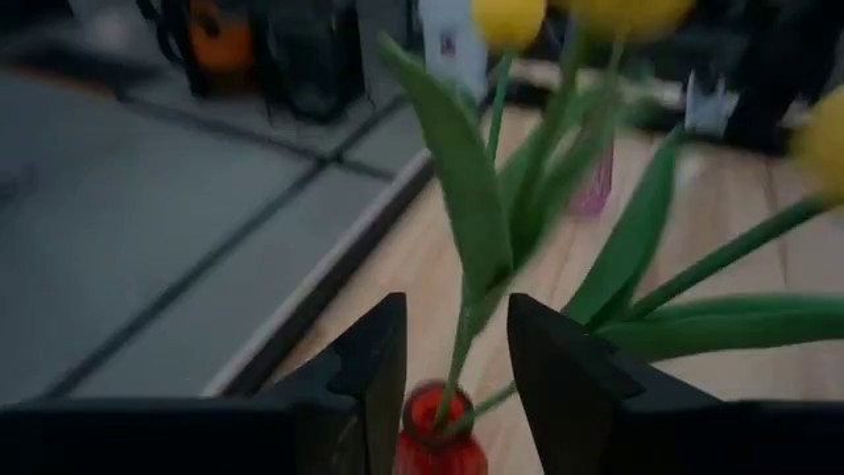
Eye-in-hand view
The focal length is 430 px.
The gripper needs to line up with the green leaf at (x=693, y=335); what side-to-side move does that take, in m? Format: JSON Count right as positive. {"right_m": 0.059}
